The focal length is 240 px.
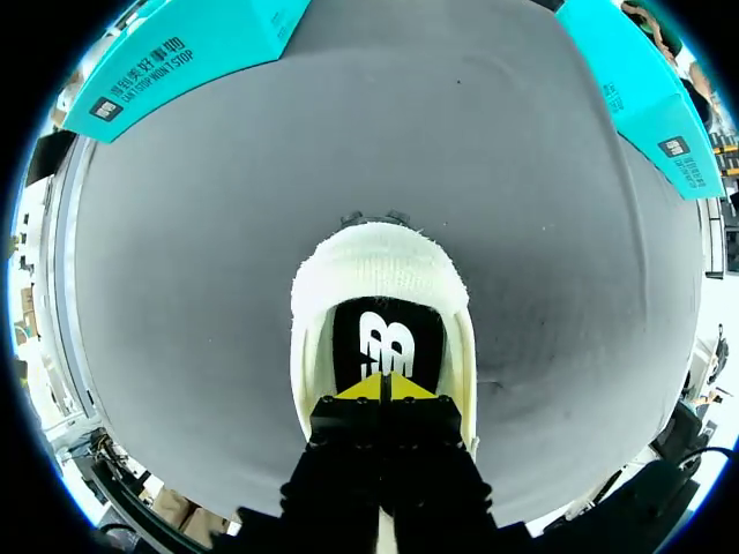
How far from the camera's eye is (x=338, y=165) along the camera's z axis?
15.7 cm

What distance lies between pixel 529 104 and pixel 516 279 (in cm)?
17.4

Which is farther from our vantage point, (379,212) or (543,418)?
(543,418)

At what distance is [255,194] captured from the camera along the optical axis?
0.156m

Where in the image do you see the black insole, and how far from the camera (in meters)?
(386, 336), 0.117 meters

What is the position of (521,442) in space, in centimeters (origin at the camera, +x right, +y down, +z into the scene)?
(14.1, 16.8, 18.7)

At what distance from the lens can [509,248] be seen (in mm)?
167

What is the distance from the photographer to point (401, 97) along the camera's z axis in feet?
0.501

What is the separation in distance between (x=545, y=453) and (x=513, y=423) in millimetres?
100

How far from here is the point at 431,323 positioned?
116 mm

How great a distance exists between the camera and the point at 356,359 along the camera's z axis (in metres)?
0.119

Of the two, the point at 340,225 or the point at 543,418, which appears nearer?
the point at 340,225

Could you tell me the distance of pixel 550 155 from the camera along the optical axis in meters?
0.161

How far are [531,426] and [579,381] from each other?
0.071 m

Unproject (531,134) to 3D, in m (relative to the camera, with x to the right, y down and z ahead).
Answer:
(0.129, -0.134, 0.158)

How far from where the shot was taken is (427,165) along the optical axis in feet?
0.523

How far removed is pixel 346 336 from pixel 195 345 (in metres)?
0.165
